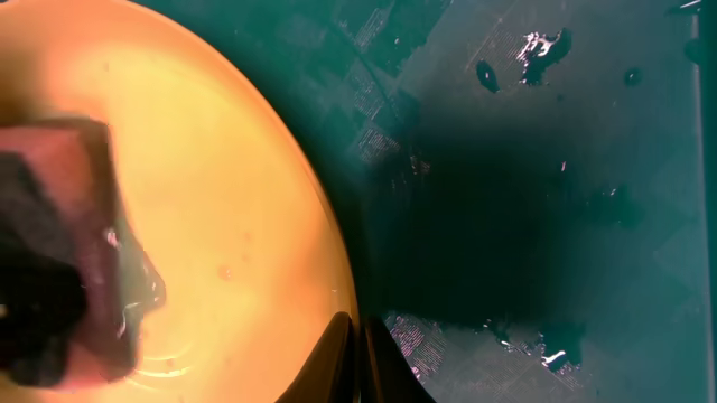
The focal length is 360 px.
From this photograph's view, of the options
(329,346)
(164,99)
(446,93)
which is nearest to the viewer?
(329,346)

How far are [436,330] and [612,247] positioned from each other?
1.99 inches

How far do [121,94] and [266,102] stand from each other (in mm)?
56

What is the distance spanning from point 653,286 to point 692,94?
45 mm

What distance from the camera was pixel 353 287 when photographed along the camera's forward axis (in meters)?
0.110

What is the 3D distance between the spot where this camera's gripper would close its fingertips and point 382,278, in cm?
2.0

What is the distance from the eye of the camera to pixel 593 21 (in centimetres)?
8.3

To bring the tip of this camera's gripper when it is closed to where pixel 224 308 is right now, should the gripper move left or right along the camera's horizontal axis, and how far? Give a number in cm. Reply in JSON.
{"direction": "left", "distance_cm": 4.5}

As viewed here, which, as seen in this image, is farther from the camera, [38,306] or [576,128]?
[38,306]

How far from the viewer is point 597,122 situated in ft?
0.282

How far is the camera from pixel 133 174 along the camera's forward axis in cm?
12.8

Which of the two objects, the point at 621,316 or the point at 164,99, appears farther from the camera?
the point at 164,99

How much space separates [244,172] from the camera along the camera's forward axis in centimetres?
11.5

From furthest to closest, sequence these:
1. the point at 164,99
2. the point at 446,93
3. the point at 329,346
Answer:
the point at 164,99 > the point at 446,93 > the point at 329,346

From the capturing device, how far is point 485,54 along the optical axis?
9.1cm

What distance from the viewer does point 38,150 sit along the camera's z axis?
0.417 feet

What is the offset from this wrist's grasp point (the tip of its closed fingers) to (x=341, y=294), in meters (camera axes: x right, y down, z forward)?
(-0.004, -0.006, 0.016)

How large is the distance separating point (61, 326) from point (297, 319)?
0.089 meters

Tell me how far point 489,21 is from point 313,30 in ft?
0.155

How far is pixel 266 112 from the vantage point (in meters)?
0.110

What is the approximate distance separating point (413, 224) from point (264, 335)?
0.211ft

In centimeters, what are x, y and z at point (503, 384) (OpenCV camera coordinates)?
(4.2, 5.2, 10.2)

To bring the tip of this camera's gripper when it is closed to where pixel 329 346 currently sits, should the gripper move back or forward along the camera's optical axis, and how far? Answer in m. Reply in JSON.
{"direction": "back", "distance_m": 0.022}

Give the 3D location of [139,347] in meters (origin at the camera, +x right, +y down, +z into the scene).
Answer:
(-0.084, 0.057, 0.140)

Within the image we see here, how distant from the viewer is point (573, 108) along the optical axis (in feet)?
0.286

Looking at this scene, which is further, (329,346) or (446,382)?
(446,382)

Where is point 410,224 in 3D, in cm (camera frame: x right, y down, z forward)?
(1.6, 0.7, 10.3)
